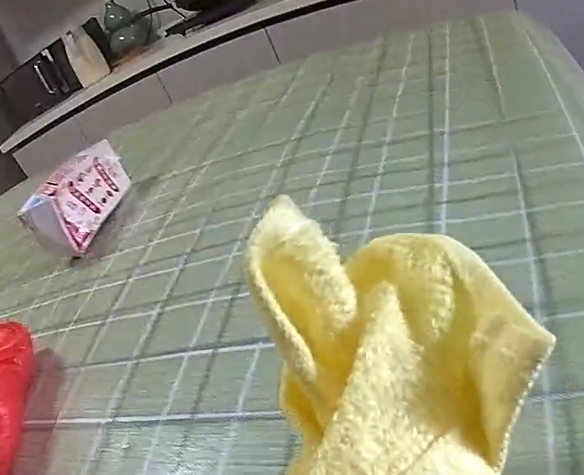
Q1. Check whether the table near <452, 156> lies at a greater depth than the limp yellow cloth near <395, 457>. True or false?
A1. true

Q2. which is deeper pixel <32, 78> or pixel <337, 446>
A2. pixel <32, 78>

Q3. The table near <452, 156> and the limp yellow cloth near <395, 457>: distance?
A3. 0.212 meters

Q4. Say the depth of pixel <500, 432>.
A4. 0.076 meters

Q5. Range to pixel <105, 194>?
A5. 0.398 meters

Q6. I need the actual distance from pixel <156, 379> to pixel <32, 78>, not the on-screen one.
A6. 2.209 meters

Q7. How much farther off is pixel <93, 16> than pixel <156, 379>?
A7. 1.964 meters

